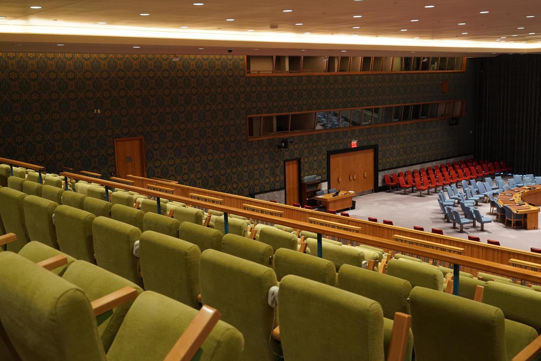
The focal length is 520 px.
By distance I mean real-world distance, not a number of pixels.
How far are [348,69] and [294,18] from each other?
357 inches

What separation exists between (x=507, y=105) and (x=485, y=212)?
8.46m

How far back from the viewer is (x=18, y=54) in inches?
454

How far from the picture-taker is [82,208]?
541 cm

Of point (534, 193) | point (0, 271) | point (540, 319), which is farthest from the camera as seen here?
point (534, 193)

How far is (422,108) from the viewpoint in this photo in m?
21.5

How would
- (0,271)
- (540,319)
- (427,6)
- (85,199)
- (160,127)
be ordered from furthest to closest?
(160,127), (427,6), (85,199), (540,319), (0,271)

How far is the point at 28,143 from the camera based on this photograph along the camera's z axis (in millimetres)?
11908

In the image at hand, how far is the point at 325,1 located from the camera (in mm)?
7679

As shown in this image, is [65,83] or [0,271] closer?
[0,271]

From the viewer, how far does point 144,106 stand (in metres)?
13.7

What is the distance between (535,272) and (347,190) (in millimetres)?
15750

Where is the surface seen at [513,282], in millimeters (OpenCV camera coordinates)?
(2347, 990, 5062)

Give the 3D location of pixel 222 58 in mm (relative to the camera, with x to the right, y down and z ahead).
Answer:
(-1384, -3482, 15000)

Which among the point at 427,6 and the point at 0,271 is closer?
the point at 0,271

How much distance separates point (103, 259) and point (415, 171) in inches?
703

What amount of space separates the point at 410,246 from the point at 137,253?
1923 millimetres

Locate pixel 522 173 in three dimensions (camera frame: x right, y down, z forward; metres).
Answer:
(10.89, -0.29, 22.59)

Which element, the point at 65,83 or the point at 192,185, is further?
the point at 192,185

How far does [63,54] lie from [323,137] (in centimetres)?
900

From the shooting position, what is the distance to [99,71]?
12712mm

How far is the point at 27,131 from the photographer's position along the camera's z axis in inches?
468

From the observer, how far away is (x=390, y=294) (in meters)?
3.06
